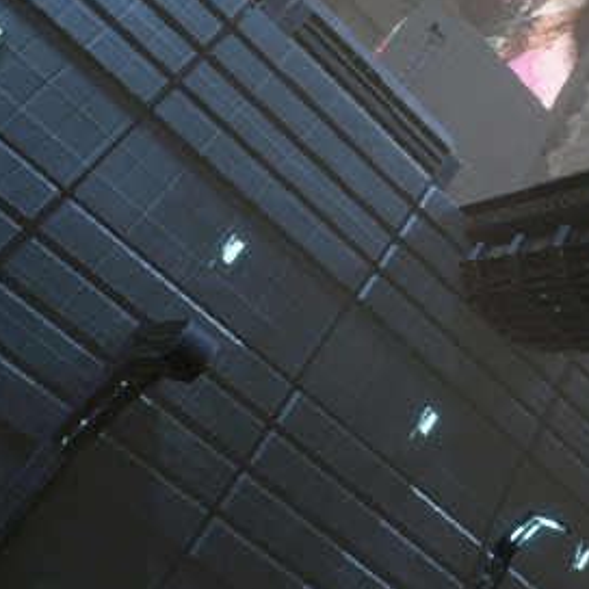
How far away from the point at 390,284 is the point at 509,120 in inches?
789

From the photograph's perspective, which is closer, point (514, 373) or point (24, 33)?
point (24, 33)

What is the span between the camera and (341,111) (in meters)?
15.6

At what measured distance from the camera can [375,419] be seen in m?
15.8

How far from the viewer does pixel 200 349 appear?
10.3 m

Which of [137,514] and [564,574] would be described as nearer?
[137,514]

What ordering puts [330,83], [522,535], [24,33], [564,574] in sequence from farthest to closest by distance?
[564,574] > [330,83] > [24,33] > [522,535]

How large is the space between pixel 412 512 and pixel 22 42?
12584mm

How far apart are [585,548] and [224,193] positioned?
12.5 meters

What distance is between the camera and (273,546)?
14461 mm

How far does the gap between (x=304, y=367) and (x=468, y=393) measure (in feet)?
13.7

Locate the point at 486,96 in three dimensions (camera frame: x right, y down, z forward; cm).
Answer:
(929, -963, 3186)

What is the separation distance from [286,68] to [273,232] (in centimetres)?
375

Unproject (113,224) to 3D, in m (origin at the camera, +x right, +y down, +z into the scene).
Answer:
(-3.47, -1.45, 13.64)

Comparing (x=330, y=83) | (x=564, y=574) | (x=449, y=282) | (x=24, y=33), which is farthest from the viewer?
(x=564, y=574)

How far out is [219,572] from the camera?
1399cm

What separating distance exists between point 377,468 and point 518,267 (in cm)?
527

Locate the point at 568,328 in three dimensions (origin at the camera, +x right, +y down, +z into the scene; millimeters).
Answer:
(6018, 657, 15067)

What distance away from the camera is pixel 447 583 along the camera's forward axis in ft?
52.7

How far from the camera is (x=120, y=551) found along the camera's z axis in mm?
13487

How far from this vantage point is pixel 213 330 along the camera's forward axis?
1414 centimetres

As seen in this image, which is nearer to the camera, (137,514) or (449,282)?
(137,514)

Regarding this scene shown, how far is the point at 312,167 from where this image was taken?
1525cm
